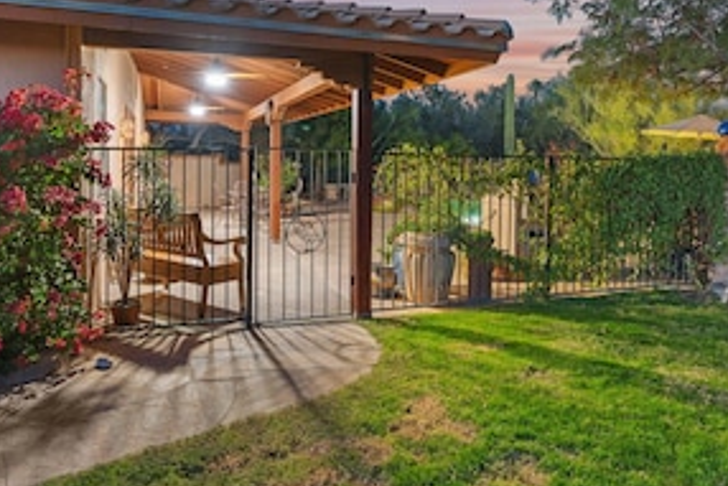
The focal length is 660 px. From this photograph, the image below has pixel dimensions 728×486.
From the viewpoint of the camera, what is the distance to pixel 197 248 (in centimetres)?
706

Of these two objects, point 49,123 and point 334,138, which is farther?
point 334,138

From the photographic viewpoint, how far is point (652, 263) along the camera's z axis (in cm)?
940

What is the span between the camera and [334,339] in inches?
257

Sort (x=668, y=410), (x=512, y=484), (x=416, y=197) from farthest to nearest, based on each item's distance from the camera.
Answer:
(x=416, y=197), (x=668, y=410), (x=512, y=484)

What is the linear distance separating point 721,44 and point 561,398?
500 centimetres

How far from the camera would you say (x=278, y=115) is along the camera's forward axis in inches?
537

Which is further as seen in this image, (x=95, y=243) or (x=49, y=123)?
(x=95, y=243)

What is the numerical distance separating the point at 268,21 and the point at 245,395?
3.13 metres

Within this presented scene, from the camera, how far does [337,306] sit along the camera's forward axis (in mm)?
8066

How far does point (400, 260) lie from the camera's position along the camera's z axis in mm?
8716

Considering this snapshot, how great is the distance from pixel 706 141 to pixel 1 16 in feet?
38.7

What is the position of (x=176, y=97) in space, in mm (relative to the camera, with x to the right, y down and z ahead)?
(-4719, -3725, 16255)

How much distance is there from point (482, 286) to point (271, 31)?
4296 mm

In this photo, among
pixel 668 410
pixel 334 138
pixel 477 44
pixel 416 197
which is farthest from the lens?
pixel 334 138

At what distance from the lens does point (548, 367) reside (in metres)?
5.59

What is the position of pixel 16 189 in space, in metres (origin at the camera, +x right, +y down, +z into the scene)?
(-2.49, -0.41, 4.72)

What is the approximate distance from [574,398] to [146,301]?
5.39 m

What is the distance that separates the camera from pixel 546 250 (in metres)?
8.52

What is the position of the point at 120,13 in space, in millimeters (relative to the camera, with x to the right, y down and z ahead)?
(-2017, -1915, 5256)

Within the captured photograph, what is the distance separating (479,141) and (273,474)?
29521mm

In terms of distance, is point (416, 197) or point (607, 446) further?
point (416, 197)

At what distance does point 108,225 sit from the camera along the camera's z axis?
641 cm
